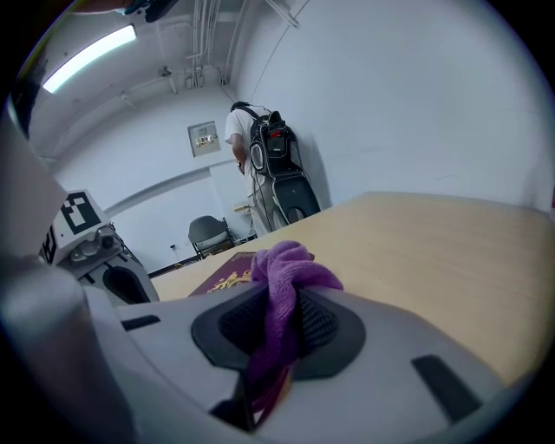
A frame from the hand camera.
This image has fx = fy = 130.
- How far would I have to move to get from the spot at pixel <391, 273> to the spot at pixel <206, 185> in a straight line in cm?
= 243.4
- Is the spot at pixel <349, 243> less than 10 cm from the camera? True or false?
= false
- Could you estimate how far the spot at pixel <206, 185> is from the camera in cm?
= 201.2
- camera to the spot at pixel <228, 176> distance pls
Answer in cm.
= 208.6
